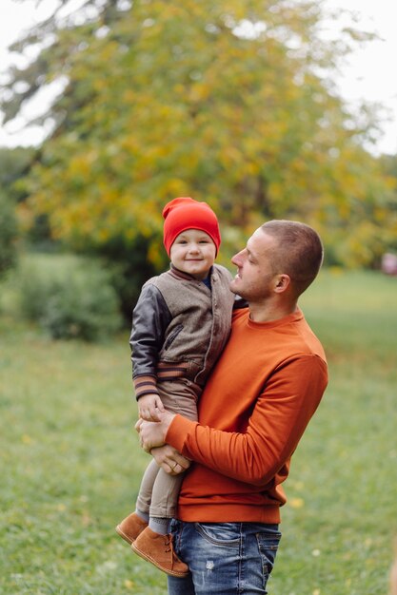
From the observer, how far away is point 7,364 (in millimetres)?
10180

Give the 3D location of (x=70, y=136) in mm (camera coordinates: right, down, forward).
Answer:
(-2325, -2941, 13164)

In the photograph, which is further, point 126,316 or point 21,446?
point 126,316

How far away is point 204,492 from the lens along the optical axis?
2.37 metres

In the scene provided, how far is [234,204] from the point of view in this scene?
1305cm

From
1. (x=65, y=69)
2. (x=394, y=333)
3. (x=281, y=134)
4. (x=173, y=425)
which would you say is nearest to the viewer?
(x=173, y=425)

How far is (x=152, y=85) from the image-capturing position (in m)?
11.8

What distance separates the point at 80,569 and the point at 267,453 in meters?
2.67

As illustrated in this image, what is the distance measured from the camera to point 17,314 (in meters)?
15.9

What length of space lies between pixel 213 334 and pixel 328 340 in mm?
13621

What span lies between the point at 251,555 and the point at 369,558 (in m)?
2.94

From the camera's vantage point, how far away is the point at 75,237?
1459 cm

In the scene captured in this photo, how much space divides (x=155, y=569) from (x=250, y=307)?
277 centimetres

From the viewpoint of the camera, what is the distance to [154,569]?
4527 millimetres

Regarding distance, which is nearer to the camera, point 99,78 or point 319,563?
point 319,563

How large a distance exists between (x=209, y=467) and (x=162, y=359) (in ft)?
1.27

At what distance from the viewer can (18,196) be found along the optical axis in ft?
56.2

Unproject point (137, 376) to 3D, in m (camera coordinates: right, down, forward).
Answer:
(-0.20, 0.26, 2.35)

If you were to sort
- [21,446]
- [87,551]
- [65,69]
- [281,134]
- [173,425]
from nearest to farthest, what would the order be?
1. [173,425]
2. [87,551]
3. [21,446]
4. [281,134]
5. [65,69]

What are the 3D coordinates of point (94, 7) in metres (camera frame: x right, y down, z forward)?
(-2.12, -5.93, 14.73)

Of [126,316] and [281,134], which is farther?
[126,316]

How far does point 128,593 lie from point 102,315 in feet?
32.1

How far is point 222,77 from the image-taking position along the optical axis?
1123 cm
